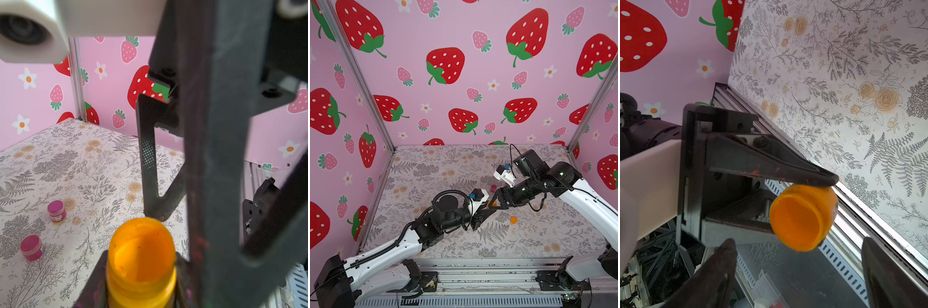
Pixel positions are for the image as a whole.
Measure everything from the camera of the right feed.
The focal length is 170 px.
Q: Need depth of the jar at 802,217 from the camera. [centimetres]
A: Its depth is about 9.1 centimetres.
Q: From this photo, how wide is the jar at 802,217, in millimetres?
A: Best guess: 35 millimetres.
